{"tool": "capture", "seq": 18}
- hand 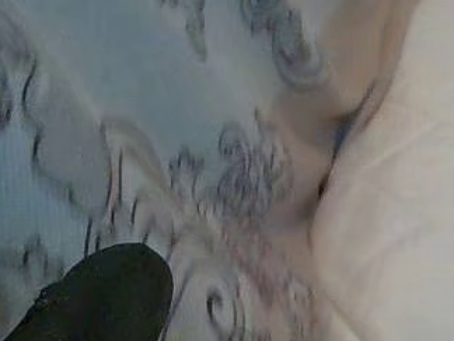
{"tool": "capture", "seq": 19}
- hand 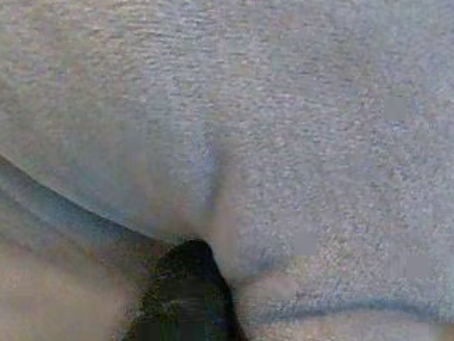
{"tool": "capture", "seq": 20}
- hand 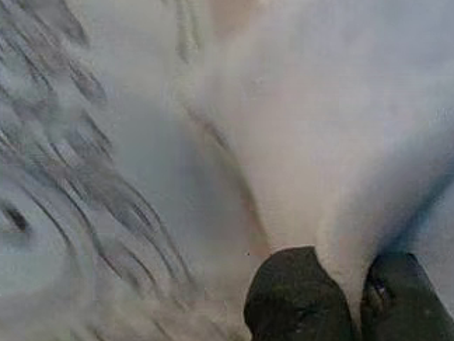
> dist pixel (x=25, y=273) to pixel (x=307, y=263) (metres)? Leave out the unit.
0.088
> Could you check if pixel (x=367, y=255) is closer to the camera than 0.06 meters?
No.
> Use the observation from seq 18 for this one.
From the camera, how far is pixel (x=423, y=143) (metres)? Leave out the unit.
0.482
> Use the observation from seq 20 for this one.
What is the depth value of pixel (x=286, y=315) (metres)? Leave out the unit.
0.072
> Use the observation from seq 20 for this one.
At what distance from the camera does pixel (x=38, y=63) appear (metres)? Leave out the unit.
0.247
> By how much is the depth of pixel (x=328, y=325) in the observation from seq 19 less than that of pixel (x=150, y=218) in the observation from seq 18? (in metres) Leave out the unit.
0.178
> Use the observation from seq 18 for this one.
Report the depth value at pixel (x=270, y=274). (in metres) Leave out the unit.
0.333
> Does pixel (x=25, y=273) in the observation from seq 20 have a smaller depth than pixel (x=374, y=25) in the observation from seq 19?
No.
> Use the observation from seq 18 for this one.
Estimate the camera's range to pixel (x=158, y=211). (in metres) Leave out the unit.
0.256
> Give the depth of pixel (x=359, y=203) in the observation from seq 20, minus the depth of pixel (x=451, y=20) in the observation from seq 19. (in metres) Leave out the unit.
0.022
